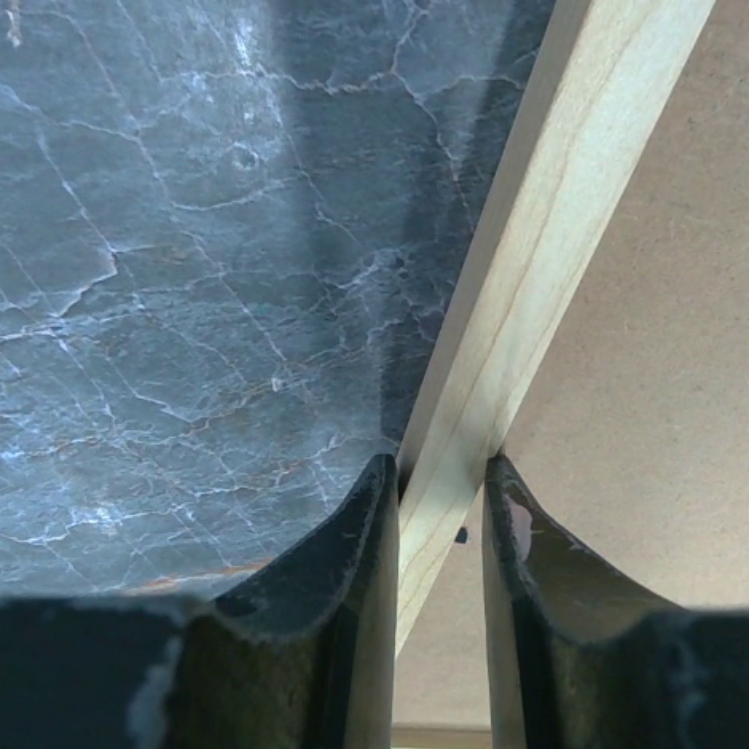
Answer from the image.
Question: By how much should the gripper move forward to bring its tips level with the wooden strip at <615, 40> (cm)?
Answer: 1.1 centimetres.

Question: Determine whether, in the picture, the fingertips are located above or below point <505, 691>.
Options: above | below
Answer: above

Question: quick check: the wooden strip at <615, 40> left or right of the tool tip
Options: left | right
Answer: right

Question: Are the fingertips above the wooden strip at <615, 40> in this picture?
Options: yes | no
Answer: no

